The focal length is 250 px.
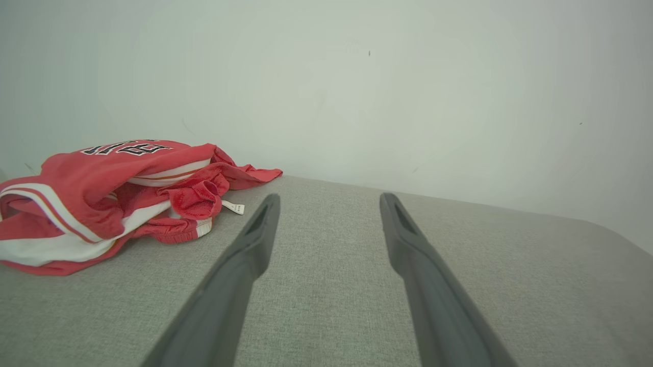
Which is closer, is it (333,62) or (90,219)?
(90,219)

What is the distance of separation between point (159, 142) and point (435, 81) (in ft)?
1.859

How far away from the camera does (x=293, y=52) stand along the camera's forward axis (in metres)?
0.535

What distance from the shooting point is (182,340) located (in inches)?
2.05

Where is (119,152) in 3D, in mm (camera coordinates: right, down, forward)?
(-234, -49, 267)

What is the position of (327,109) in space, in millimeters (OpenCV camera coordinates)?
(-2, -206, 587)

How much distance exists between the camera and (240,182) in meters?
0.387

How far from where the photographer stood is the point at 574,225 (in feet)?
1.617

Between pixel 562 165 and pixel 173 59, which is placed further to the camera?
pixel 562 165

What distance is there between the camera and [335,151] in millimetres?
630

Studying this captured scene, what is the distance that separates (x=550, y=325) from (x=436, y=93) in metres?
0.497

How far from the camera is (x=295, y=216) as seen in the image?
35.1 centimetres

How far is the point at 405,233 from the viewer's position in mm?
86

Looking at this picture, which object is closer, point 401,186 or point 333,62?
point 333,62

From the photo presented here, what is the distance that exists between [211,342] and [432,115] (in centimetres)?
64.9

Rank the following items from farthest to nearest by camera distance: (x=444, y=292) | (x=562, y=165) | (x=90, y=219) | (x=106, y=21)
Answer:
(x=562, y=165), (x=106, y=21), (x=90, y=219), (x=444, y=292)

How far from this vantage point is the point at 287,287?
24.5 cm

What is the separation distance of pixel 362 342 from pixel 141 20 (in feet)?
2.394

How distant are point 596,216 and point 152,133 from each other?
1.284 metres

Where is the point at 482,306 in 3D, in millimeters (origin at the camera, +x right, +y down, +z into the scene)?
(166, 119, 260)

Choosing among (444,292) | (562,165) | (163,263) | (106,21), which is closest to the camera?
(444,292)

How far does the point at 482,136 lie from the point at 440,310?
685 millimetres

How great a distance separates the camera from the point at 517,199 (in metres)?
0.689
